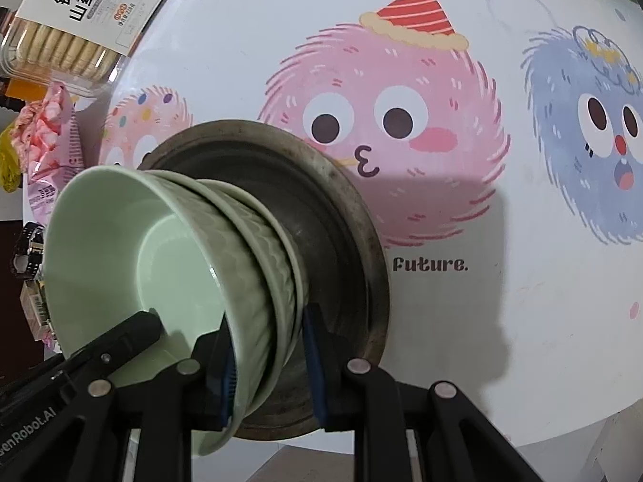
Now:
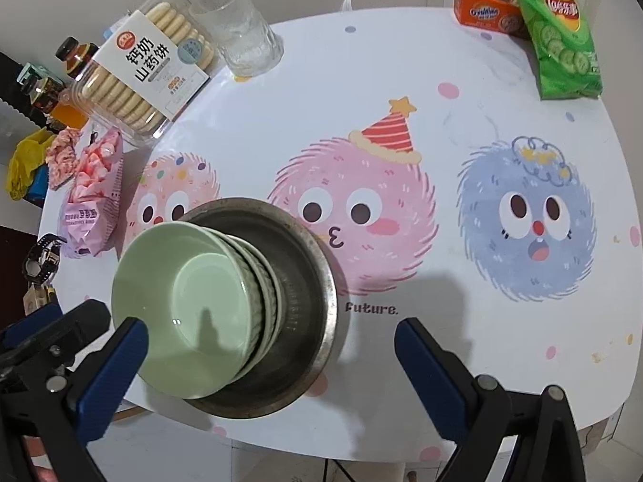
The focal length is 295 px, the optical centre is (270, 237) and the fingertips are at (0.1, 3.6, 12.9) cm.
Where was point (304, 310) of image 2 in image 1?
[333, 276]
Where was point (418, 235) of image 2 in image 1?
[485, 150]
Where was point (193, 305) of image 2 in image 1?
[166, 294]
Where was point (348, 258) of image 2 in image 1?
[388, 191]
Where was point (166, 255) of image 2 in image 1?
[110, 221]
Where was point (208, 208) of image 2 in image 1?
[169, 147]
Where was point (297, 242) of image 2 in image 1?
[307, 175]
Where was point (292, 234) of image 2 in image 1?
[298, 164]
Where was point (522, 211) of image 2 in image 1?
[602, 121]
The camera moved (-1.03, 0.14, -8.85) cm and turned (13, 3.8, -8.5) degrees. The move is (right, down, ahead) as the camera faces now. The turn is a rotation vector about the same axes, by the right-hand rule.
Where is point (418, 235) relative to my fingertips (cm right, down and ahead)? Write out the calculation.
Same point in image 1: (485, 150)
Lens distortion: too large to triangulate
Estimated depth ~ 23.3 cm
Right of the camera ~ 13.0 cm
Down from the camera ~ -0.2 cm
Offset = (right, down, depth) - fingertips = (13.0, -0.2, 23.3) - (0.1, 3.6, 12.9) = (12.9, -3.8, 10.4) cm
Between the fingers? no
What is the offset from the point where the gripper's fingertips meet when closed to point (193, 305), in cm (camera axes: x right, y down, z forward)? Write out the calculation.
Same point in image 1: (166, 294)
Lens distortion: small
Corrected for the turn = (166, 294) rotated by (-13, -3.8, 8.5) degrees = (122, 351)
Parallax in x = 122 - 193 = -71 px
Pixels from centre = 122 - 270 = -148 px
Depth = (focal length * move right - pixels from centre * move ahead) / parallax = (295 * (-1.03) - (-148) * (-8.85)) / (-71) = (-303.85 - 1309.8) / (-71) = -1613.65 / (-71) = 22.7 cm
Right of the camera ~ -6.2 cm
Down from the camera ~ 5.5 cm
Offset = (right, down, depth) - fingertips = (-6.2, 5.5, 22.7) - (0.1, 3.6, 12.9) = (-6.3, 1.9, 9.8) cm
Between the fingers? no
